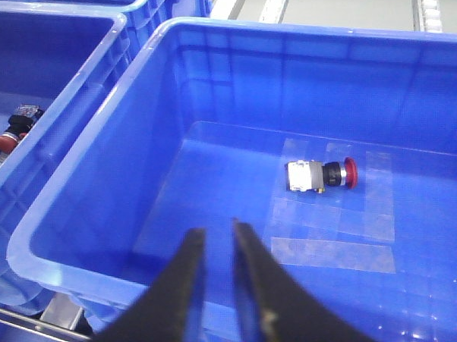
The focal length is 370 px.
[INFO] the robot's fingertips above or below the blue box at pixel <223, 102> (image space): Below
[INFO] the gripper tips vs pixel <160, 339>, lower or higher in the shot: Higher
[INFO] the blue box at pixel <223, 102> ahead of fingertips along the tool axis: 40 centimeters
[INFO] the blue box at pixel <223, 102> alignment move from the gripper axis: Right 1 centimeter, down 5 centimeters
